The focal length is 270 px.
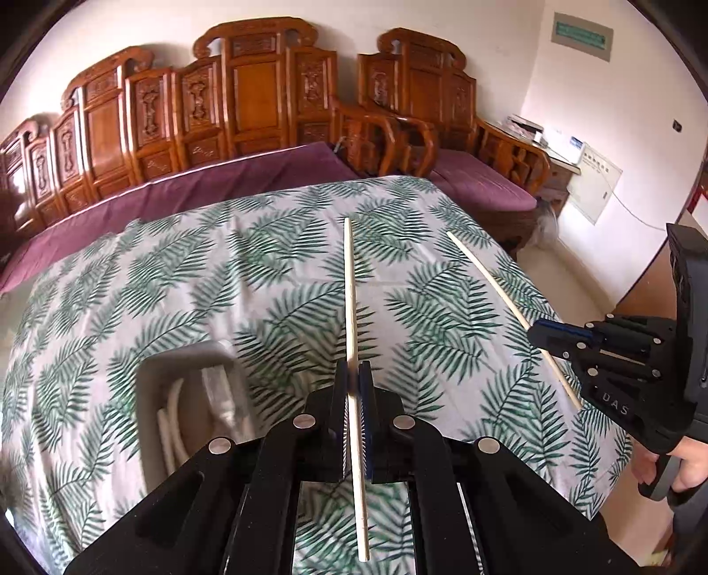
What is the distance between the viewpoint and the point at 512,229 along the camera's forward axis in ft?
3.349

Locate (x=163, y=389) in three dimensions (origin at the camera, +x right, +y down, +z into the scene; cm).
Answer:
(-22.2, 10.3, 24.9)

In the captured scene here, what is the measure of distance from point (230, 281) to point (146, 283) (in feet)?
0.526

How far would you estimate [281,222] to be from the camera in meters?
0.472

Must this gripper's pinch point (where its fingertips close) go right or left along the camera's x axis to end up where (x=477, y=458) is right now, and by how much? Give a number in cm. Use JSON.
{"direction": "right", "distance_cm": 3.4}

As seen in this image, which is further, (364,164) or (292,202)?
(364,164)

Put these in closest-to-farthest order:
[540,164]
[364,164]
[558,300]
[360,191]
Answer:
[360,191], [364,164], [540,164], [558,300]

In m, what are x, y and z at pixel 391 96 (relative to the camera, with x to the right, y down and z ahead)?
(0.178, -0.957, 1.002)

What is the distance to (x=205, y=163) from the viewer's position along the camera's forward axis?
911 mm

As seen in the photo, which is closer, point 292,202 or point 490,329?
point 490,329

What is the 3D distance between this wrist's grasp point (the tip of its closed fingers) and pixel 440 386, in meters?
0.207

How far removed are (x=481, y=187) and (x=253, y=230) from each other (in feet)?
2.829

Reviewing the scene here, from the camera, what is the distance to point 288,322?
338mm

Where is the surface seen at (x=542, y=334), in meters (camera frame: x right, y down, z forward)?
(0.140, 0.024, 0.166)

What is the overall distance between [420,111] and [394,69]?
25.7 cm

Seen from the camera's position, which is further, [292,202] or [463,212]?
[463,212]

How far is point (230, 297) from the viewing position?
0.353 metres

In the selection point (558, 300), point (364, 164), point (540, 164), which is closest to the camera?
point (364, 164)

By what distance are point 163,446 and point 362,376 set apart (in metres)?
0.257

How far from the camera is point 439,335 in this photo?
346mm

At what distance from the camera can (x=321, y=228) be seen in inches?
18.45

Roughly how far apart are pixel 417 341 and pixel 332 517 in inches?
9.07

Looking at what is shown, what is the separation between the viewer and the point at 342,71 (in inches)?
35.36

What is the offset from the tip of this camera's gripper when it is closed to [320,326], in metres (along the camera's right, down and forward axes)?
(-0.042, -0.003, 0.208)

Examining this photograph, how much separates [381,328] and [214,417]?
22.9 centimetres

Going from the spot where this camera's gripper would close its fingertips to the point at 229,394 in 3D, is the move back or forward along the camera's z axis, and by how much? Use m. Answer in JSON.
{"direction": "forward", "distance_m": 0.125}

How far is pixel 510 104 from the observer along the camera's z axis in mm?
1218
